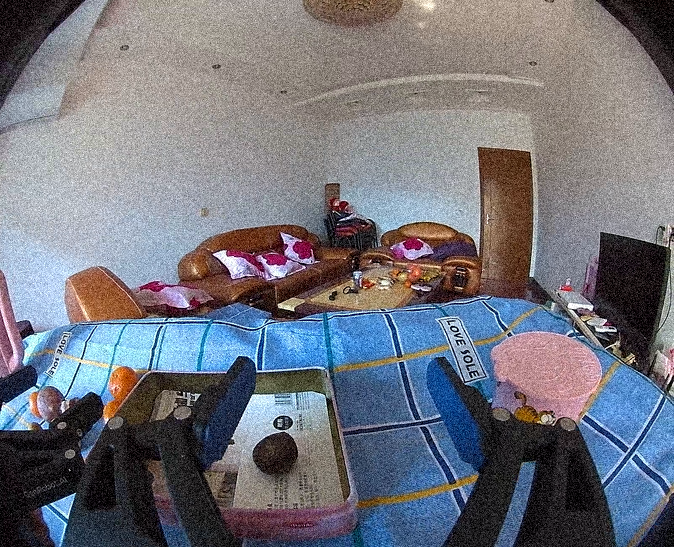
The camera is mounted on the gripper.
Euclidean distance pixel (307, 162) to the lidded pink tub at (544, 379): 14.3 ft
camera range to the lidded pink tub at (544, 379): 0.4 ft
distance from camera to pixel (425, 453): 0.6 ft
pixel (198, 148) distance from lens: 7.2 ft
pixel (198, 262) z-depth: 7.1 ft
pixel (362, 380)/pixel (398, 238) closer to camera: Pixel (362, 380)
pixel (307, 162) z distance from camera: 12.7 ft
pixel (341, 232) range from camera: 12.8 ft
